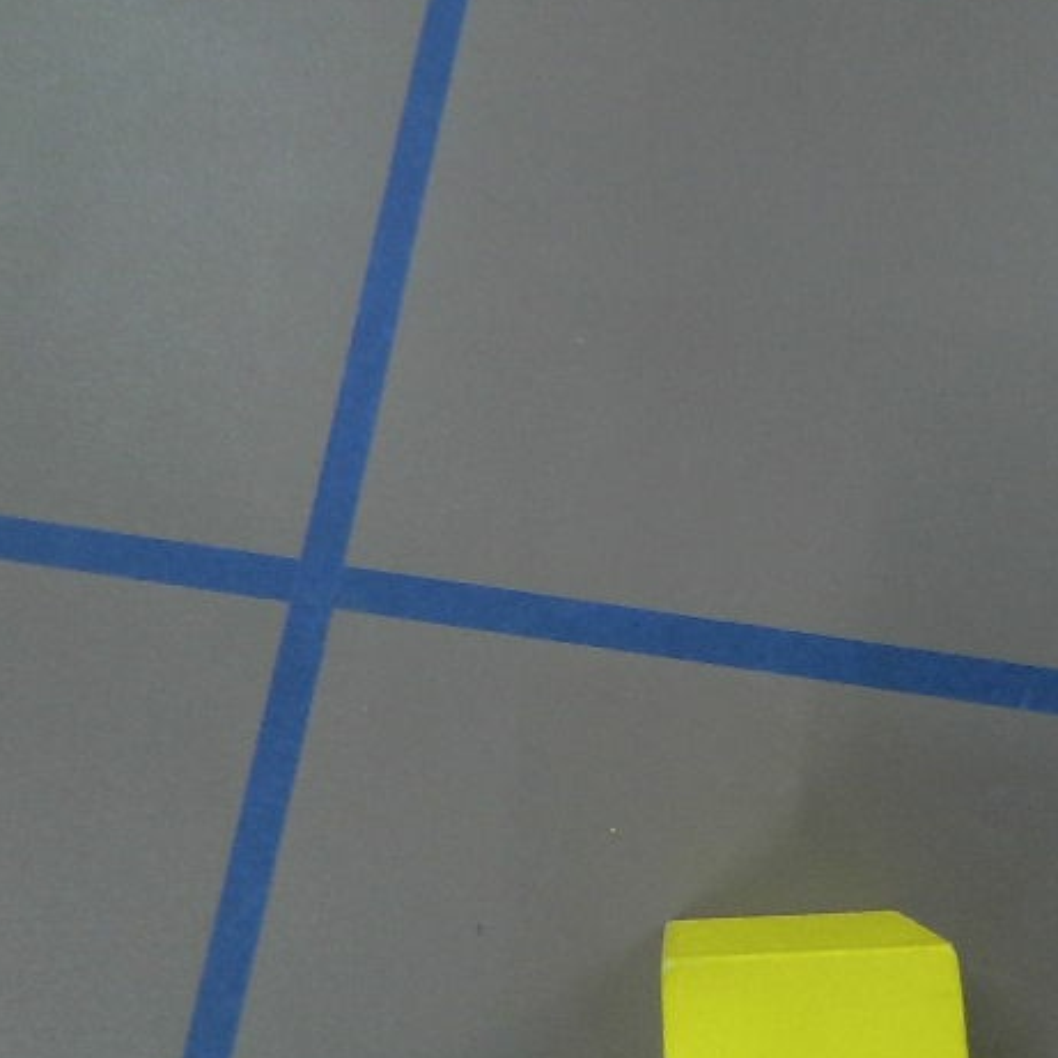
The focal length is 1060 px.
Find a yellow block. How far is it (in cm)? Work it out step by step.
Location: (822, 999)
Opposite edges: (664, 998), (960, 998)
Size in the image = 960 - 664 = 296 px
Physical size ≈ 4.9 cm
Depth = focal length · physical size / size in the image = 1060 · 4.9 / 296 = 17.5 cm
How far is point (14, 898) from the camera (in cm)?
23.0
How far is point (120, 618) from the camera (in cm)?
24.2
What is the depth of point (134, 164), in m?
0.267
